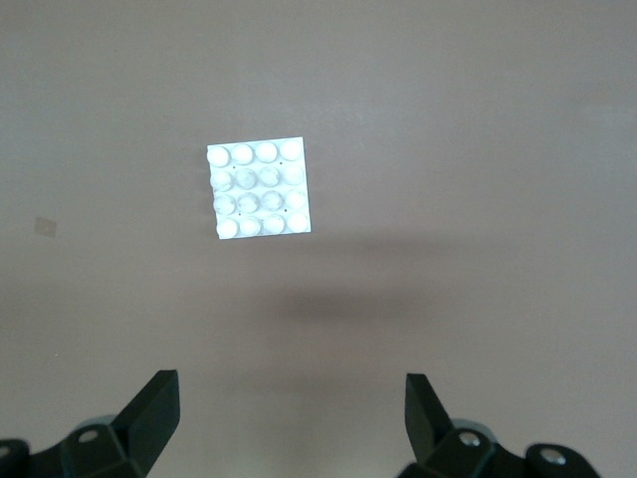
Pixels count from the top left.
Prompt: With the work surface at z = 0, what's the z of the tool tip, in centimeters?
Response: The fingertips are 37.9 cm off the work surface.

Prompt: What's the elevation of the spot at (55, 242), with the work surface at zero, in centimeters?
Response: Measured up from the work surface, the spot at (55, 242) is at 0.0 cm.

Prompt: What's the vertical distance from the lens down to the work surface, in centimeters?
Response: The lens's height over the work surface is 53.1 cm.

